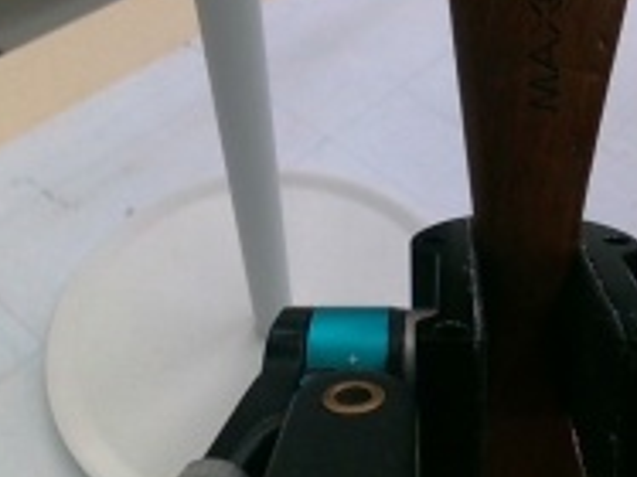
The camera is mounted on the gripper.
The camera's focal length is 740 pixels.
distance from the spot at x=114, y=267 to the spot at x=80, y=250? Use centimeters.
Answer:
3.2 centimeters
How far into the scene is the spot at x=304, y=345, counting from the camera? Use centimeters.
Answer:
8.5 centimeters
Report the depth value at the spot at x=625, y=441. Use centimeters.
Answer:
7.4 centimeters
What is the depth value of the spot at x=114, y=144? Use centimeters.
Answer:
46.5 centimeters
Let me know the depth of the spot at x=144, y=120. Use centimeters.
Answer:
47.7 centimeters
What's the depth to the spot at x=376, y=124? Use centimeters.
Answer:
48.0 centimeters
